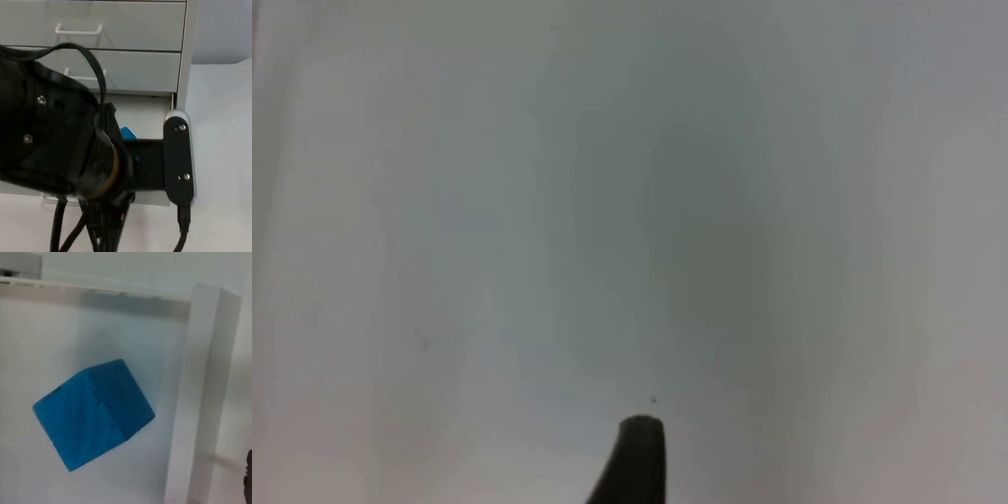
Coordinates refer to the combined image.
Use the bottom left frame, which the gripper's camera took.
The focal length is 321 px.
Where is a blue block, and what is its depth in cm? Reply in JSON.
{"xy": [93, 412], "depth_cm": 19.2}
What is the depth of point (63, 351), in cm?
27.0
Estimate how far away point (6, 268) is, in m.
0.251
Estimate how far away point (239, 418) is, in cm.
20.6
